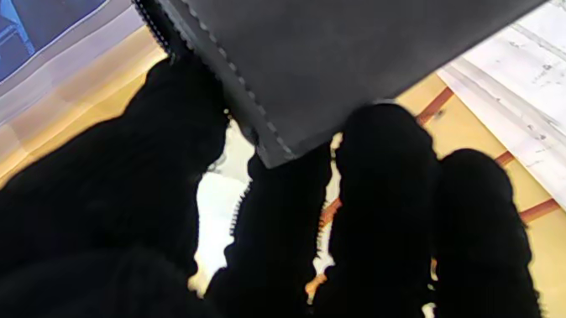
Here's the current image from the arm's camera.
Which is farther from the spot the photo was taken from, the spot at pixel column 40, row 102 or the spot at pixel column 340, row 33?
the spot at pixel column 40, row 102

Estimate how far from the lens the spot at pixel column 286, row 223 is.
12.5 cm

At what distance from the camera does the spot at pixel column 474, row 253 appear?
10.9 cm

